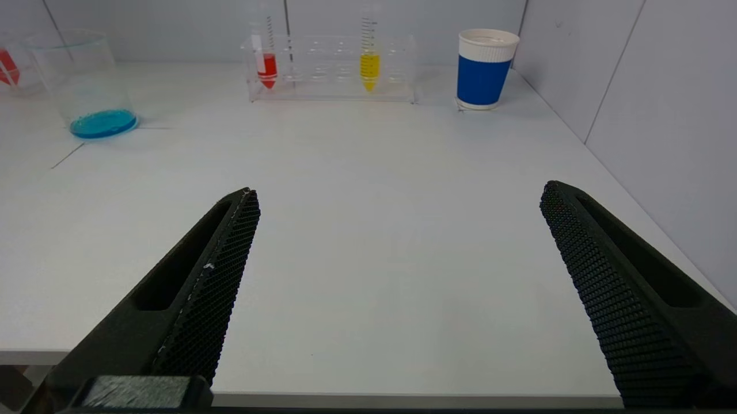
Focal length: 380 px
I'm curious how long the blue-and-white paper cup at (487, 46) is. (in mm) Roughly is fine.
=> 110 mm.
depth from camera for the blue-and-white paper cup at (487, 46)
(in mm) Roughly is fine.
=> 460 mm.
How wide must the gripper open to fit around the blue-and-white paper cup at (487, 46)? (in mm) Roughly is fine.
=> 63 mm.
